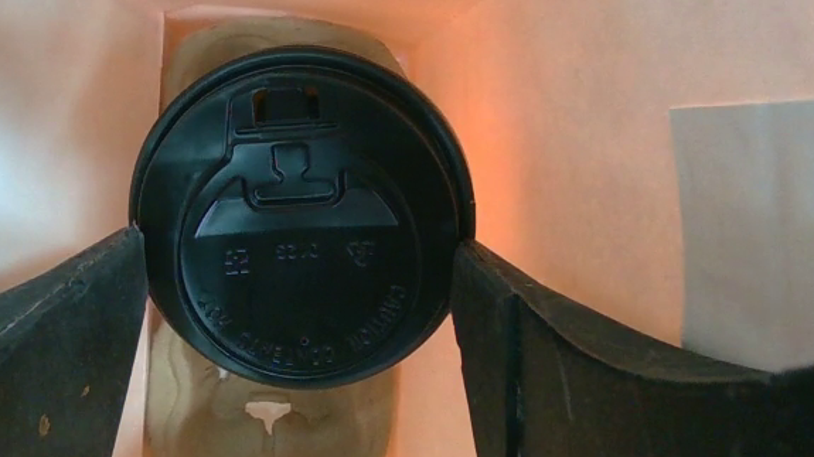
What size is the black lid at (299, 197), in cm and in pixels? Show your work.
Real size ~ 8.1 cm
Edges: (258, 52), (351, 381)
Apparent size = sqrt((351 - 258)**2 + (381 - 52)**2) = 342 px
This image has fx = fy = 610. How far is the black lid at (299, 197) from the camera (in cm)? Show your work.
Depth = focal length * real size / apparent size = 610 * 8.1 / 342 = 14.4 cm
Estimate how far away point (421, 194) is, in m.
0.14
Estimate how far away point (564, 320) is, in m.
0.09
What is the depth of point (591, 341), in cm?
8.2
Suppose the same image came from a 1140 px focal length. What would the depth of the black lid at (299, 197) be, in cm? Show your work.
Depth = focal length * real size / apparent size = 1140 * 8.1 / 342 = 27.0 cm
